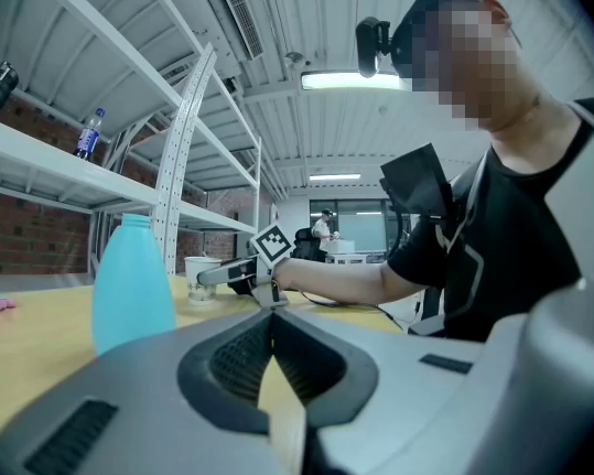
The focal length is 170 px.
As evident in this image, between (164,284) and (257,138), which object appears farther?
(257,138)

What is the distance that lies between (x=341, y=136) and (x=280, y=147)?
3.933 ft

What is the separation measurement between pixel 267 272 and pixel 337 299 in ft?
0.523

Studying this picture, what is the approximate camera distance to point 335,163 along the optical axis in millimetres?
3476

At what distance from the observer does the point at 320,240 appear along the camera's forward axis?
2.052 meters

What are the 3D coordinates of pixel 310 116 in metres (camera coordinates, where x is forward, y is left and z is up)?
(2.238, -0.251, 1.883)

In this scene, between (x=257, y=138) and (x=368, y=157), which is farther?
(x=368, y=157)

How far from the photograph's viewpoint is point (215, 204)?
186.9 centimetres

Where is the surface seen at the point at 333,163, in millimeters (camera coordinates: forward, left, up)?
(3482, -832, 1623)

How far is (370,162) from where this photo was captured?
340.5 centimetres

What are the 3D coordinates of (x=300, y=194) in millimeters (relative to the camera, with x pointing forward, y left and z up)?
(4852, -112, 1278)

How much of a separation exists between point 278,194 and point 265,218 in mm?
2493

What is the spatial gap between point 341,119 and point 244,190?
202.3 centimetres

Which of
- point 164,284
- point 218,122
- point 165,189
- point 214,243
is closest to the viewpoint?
point 164,284

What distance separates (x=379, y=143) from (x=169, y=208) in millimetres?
3685

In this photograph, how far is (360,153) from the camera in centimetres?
332.5

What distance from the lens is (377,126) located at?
7.928 feet

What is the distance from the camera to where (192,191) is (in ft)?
4.630

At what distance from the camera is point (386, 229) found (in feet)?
15.787

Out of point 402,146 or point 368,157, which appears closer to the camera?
point 402,146

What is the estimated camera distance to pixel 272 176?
3665 mm

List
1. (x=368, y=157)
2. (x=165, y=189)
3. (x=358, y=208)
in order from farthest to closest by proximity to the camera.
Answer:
1. (x=358, y=208)
2. (x=368, y=157)
3. (x=165, y=189)

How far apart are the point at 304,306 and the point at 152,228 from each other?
0.519 metres
